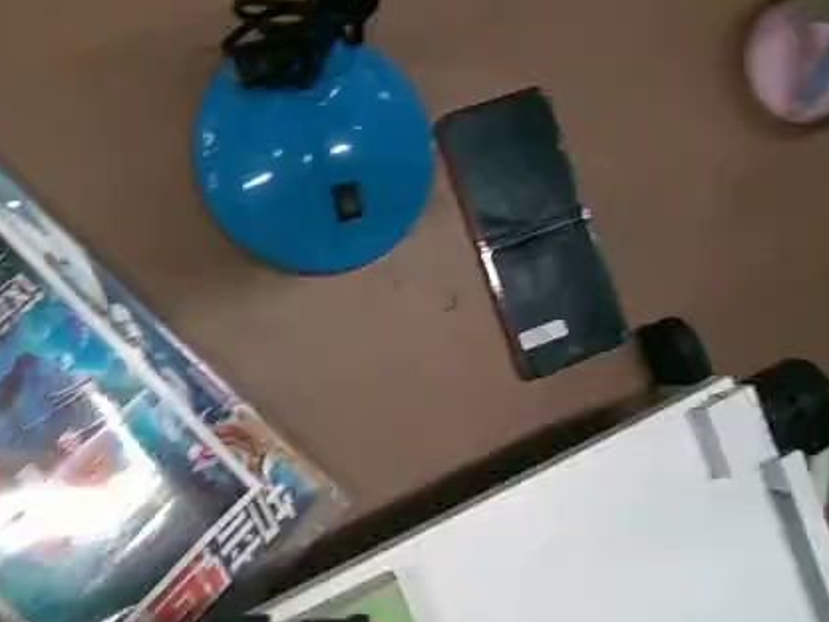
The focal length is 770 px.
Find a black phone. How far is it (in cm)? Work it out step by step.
Pixel: (525, 217)
Edge pixels: (487, 102), (577, 361)
Span in the image = sqrt((577 - 487)^2 + (361 - 102)^2) = 274 px
Physical span ≈ 16.7 cm
Distance = focal length * physical span / span in the image = 770 * 16.7 / 274 = 46.9 cm
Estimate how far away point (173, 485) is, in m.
0.425
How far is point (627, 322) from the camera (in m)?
0.491
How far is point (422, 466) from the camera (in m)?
0.467
